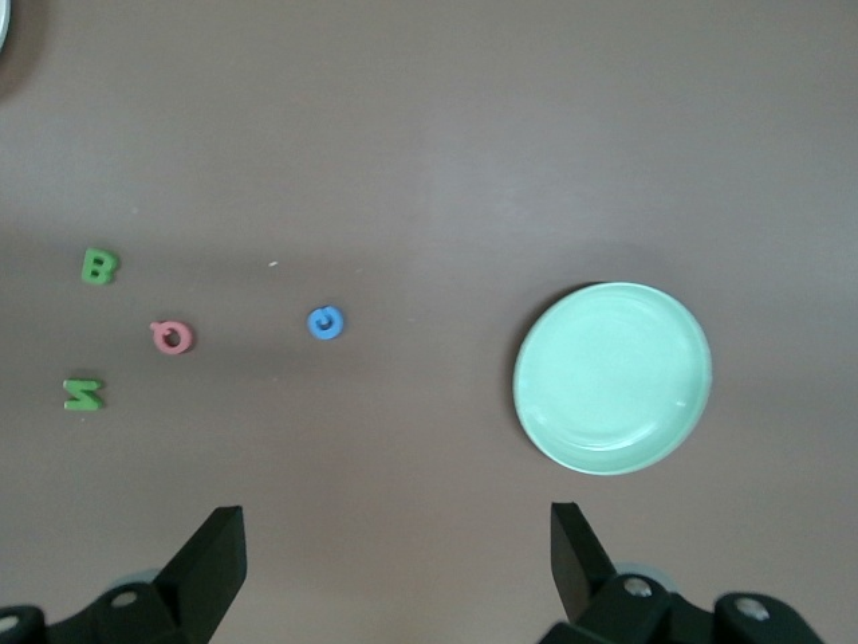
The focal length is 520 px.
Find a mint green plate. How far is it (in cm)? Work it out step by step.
Pixel: (611, 381)
Edge pixels: (612, 283), (612, 474)
Span in pixels = 474 − 283 = 191 px
True span ≈ 19.6 cm
Depth = focal length × true span ÷ span in pixels = 520 × 19.6 ÷ 191 = 53.4 cm
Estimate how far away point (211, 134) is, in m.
0.471
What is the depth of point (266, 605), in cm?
55.3
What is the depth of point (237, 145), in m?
0.474
